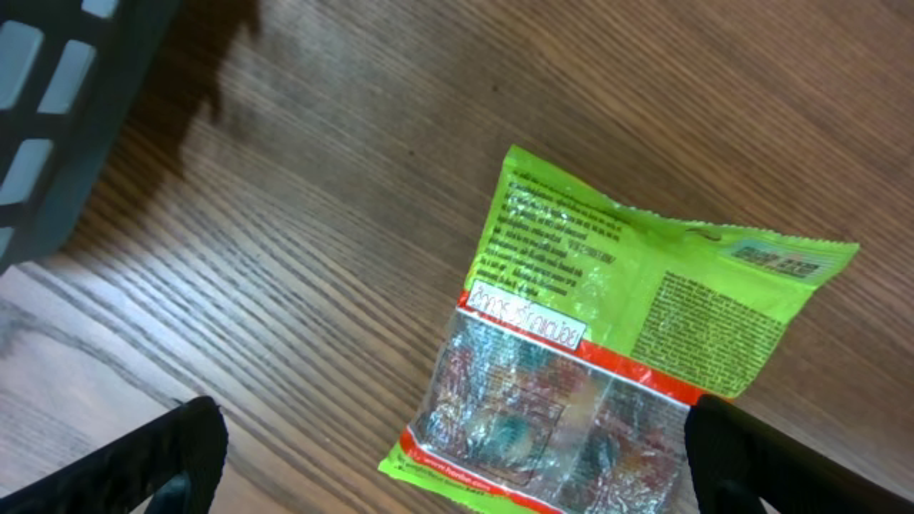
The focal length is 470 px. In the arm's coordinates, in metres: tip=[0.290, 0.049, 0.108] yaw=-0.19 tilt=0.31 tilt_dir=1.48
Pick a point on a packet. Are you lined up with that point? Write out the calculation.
Packet: pixel (630, 306)
Spot straight below the gripper: (465, 302)
Error right in the picture: about 0.067 m
Error up in the picture: about 0.002 m
Picture right, in the arm's axes = (cos(yaw), sin(yaw)) = (cos(-0.19), sin(-0.19)) = (0.982, -0.189)
Picture up, in the arm's axes = (-sin(yaw), cos(yaw)) = (0.189, 0.982)
Move = error right * picture right + error up * picture up = 0.067 * (0.982, -0.189) + 0.002 * (0.189, 0.982) = (0.066, -0.011) m
Goal = tip + move = (0.290, 0.049) + (0.066, -0.011) = (0.356, 0.038) m
Distance to move = sqrt(0.066^2 + (-0.011)^2) = 0.067 m
Lined up (within 0.02 m)? 0.067 >= 0.02, so no
